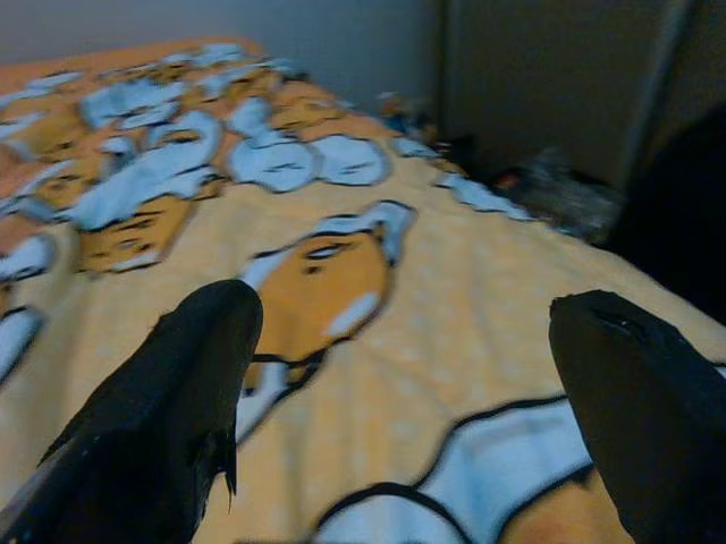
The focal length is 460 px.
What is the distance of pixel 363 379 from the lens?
259mm

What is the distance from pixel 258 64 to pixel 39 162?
39.2 cm

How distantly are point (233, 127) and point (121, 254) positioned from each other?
10.07 inches

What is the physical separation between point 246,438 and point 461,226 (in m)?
0.22

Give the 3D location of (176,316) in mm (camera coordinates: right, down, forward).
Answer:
(-35, 8, 82)

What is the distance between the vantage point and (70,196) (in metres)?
0.47

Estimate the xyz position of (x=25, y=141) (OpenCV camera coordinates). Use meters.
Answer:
(-0.475, -0.183, 0.624)

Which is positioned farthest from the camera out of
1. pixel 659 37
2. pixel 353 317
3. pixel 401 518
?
pixel 659 37

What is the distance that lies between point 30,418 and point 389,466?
20.6 centimetres

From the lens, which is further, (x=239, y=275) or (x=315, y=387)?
(x=239, y=275)

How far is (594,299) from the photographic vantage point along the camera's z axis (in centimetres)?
8.9

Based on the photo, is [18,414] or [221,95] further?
[221,95]

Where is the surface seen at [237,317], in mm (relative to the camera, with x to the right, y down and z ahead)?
(-26, 9, 89)

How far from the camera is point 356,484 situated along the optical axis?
0.718 ft

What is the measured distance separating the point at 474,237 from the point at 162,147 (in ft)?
1.32

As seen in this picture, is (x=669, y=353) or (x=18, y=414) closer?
(x=669, y=353)

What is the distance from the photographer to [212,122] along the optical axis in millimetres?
594

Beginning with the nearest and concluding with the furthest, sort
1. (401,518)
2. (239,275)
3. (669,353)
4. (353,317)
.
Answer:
(669,353)
(401,518)
(353,317)
(239,275)

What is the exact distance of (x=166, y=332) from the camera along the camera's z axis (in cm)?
7.6

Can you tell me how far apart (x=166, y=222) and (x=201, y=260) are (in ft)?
0.26

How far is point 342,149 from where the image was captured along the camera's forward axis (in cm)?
49.4

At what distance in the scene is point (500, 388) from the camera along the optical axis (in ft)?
0.83

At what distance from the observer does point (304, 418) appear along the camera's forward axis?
0.24m
